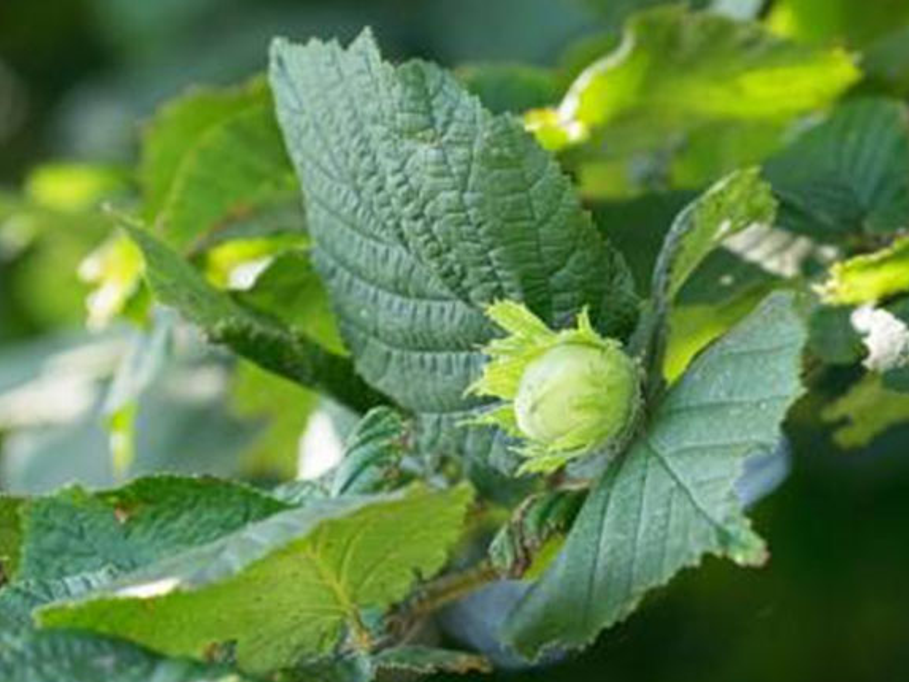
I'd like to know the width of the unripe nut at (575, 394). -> 18 millimetres.
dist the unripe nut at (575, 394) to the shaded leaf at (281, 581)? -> 53 millimetres.
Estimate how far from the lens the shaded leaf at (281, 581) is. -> 580 millimetres.
